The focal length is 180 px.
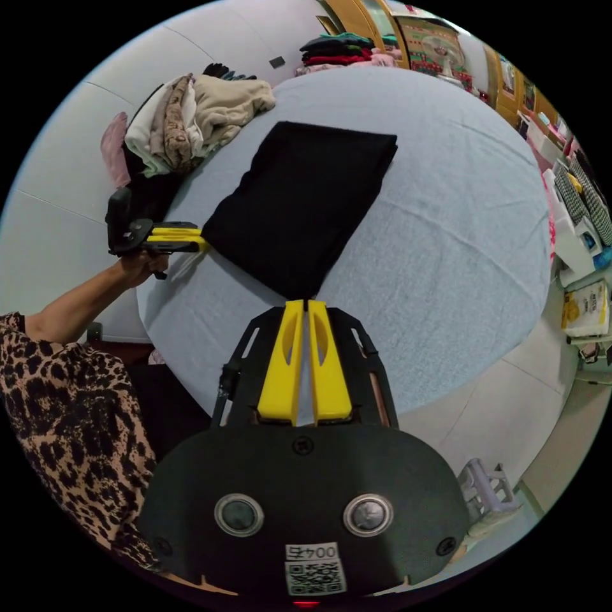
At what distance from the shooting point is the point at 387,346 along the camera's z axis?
0.188 meters

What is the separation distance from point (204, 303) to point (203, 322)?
0.037 m

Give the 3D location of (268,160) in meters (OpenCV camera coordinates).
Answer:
(-0.069, -0.299, 0.271)

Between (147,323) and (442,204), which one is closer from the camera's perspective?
(442,204)

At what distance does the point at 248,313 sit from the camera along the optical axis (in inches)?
10.43

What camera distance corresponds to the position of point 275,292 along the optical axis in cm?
25.2

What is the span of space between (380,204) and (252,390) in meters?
0.261

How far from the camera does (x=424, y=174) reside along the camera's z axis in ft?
0.597

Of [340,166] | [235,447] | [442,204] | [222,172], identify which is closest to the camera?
[235,447]

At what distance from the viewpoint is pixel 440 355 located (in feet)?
0.532

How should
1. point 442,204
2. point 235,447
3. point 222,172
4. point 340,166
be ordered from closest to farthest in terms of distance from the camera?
point 235,447 < point 442,204 < point 340,166 < point 222,172

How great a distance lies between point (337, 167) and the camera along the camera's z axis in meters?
0.223

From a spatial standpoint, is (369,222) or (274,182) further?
(274,182)

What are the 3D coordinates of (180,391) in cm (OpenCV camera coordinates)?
(-26.0, 16.4, 30.4)

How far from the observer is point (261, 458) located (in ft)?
0.137

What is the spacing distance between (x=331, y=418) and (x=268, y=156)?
1.361 feet

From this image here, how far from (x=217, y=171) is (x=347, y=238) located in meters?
0.452

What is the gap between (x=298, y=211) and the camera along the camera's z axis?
238mm

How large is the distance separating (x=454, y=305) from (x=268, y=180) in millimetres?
346

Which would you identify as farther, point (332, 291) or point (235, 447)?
point (332, 291)

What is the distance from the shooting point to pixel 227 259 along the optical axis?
283 millimetres

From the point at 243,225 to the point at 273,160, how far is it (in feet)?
0.503

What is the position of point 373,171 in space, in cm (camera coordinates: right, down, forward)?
(10.3, -21.0, 20.4)
